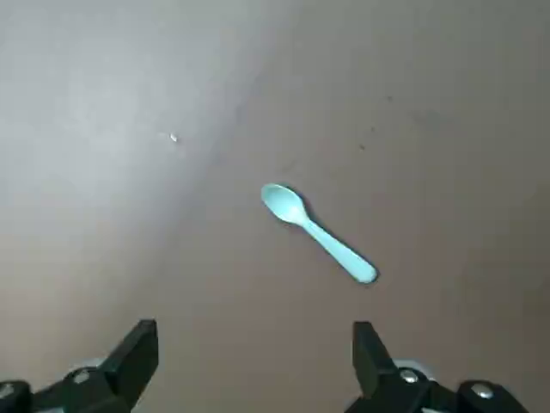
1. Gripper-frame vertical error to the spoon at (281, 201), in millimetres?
Up 35 millimetres
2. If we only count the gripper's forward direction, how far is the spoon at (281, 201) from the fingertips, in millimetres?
237 millimetres
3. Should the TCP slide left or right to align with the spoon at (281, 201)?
Right
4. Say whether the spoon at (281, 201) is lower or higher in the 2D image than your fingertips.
Higher
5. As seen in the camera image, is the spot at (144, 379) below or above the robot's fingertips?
Below
